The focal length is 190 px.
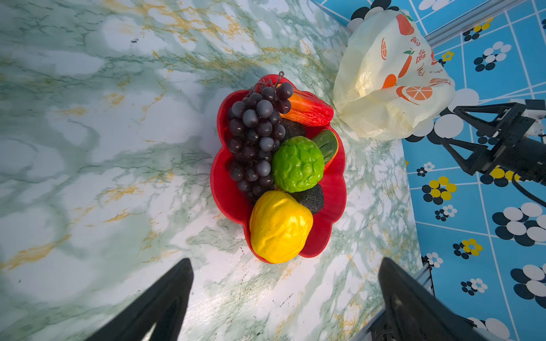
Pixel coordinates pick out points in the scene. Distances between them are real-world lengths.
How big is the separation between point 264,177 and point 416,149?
71.7 centimetres

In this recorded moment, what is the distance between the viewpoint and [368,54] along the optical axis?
0.37m

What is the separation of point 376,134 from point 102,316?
47.6 centimetres

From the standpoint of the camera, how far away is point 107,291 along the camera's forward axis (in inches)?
6.95

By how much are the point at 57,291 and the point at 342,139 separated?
468 millimetres

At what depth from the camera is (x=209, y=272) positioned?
0.763ft

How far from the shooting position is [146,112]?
8.58 inches

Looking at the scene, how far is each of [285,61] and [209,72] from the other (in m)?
0.16

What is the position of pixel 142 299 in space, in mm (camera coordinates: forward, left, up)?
(66, 50, -46)

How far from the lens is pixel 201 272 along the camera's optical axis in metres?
0.23

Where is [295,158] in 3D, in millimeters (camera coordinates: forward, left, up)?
(219, -13, 0)

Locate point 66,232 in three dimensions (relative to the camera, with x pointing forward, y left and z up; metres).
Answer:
(0.167, 0.191, -0.061)

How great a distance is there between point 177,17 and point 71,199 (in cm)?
23.3

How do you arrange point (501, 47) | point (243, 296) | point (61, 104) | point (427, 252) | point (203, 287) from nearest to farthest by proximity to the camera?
point (61, 104)
point (203, 287)
point (243, 296)
point (501, 47)
point (427, 252)

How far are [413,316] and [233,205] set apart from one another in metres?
0.19

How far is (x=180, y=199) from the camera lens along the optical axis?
22.6 centimetres

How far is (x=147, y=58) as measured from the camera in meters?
0.23

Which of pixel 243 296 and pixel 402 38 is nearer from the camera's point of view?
pixel 243 296

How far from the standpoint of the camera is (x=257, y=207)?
22.4cm

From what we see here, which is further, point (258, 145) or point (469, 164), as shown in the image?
point (469, 164)

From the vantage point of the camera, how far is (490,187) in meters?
0.57

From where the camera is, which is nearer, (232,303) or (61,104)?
(61,104)

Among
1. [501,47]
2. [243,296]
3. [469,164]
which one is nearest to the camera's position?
[243,296]
